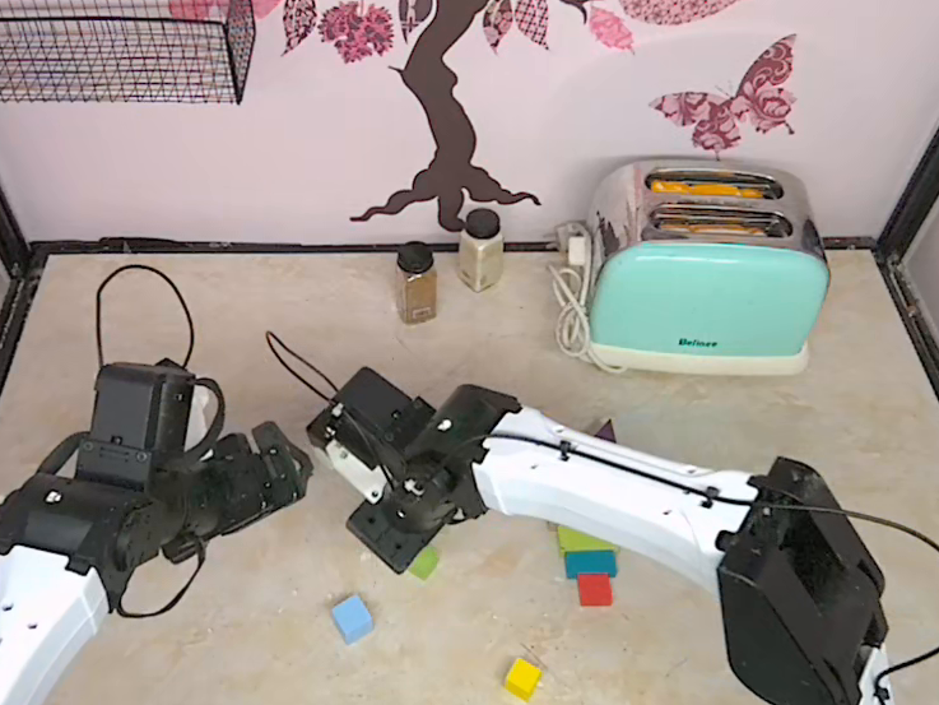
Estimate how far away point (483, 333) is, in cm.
115.5
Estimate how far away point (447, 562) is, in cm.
95.3
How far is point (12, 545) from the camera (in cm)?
52.4
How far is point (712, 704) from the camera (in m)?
0.866
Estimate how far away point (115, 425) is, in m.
0.601
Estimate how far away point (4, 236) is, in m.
1.212
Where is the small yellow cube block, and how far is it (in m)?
(525, 678), 0.857 m
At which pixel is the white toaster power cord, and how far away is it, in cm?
(573, 292), 107.8 cm
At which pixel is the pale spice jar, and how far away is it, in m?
(482, 242), 1.134 m
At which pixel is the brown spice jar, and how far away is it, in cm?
(419, 297), 112.7 cm
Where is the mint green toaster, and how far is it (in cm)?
(719, 265), 100.2 cm
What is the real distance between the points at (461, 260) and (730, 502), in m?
0.681
